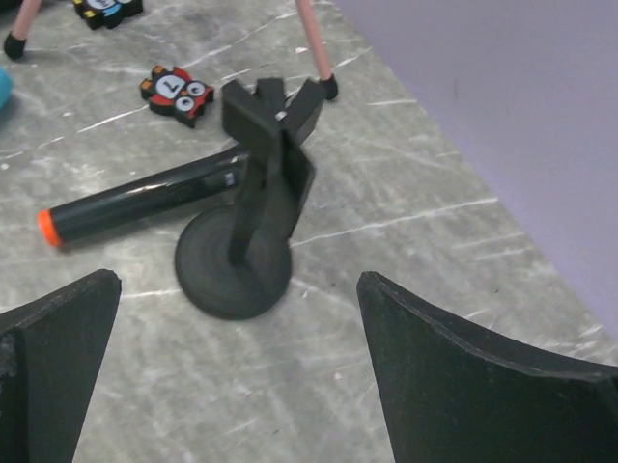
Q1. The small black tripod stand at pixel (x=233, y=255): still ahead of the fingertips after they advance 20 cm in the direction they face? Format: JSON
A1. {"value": false}

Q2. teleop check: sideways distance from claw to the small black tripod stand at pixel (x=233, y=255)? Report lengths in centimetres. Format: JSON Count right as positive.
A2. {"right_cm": -1.0}

